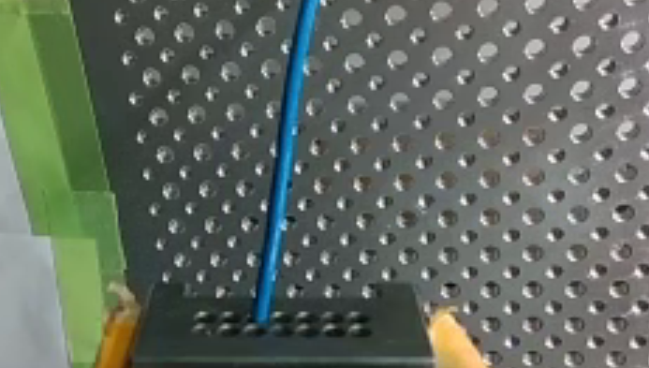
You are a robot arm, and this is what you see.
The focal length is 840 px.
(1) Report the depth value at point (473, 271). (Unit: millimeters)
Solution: 430 mm or so.
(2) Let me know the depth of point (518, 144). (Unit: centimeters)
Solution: 40.4 cm or so.
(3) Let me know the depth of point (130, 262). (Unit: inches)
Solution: 17.8 in from the camera.
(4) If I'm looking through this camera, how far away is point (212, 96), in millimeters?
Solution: That's 413 mm.
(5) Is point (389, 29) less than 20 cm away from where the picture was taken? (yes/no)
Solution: No
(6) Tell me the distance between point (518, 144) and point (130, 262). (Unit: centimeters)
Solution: Approximately 21.1 cm.
